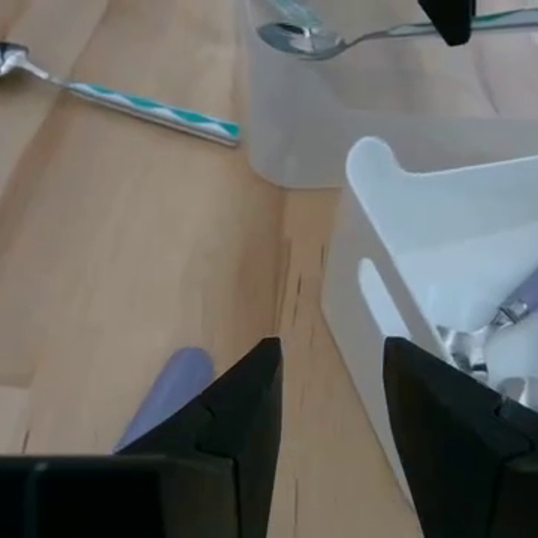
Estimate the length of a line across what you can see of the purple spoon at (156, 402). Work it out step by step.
True size ≈ 4.7 cm
Opposite edges: (118, 441), (207, 353)
Size in the image = √((207 - 118)² + (441 - 353)²) = 125 px
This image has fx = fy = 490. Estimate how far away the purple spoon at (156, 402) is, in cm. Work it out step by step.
Depth = focal length × true size / size in the image = 490 × 4.7 / 125 = 18.4 cm
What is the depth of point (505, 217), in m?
0.260
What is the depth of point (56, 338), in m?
0.198
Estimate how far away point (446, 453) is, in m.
0.076
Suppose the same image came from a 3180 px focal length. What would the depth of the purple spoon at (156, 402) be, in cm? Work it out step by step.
Depth = focal length × true size / size in the image = 3180 × 4.7 / 125 = 119.6 cm
